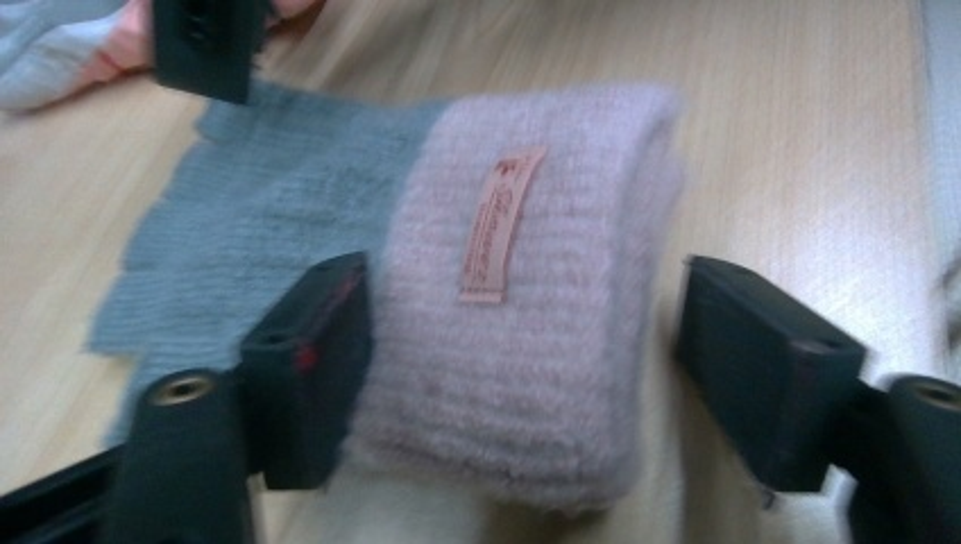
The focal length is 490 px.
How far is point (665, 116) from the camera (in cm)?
10.5
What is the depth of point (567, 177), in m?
0.099
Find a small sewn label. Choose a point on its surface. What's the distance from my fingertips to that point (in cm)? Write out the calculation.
Where the fingertips would meet: pixel (522, 305), depth ≈ 11.4 cm
Small sewn label: pixel (511, 175), depth ≈ 9.6 cm
Forward = object depth − fingertip depth = 9.6 − 11.4 = -1.8 cm
Right of the fingertips ≈ -0.4 cm
Down from the fingertips ≈ -2.6 cm
Total distance = √(forward² + right² + down²) = √((-1.8)² + (-0.4)² + (-2.6)²) = 3.2 cm
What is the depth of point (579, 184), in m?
0.095
